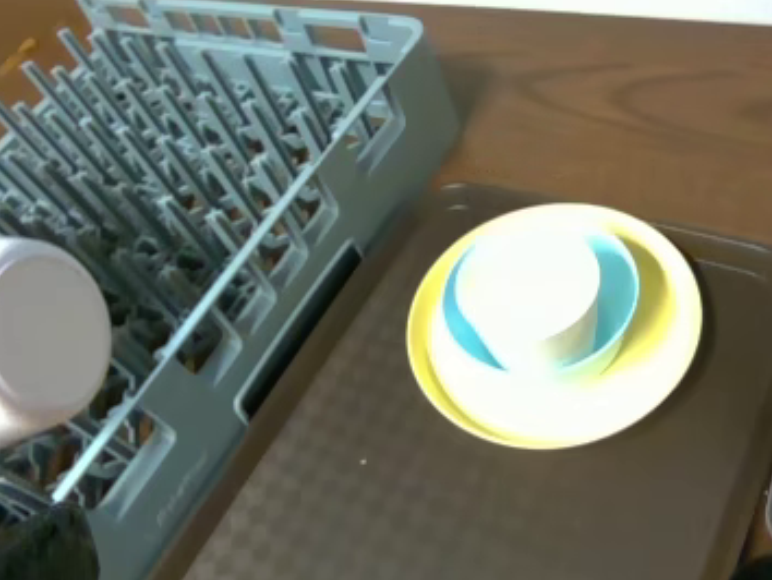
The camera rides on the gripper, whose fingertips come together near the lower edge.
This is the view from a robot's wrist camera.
how far in front of the tool tip is the plate seen at <520, 413>, along the approach -> Roughly 0.291 metres ahead of the tips.
How far laterally do the gripper fingers have to travel to be aligned with the plate seen at <520, 413>? -> Looks like 0.050 metres to the right.
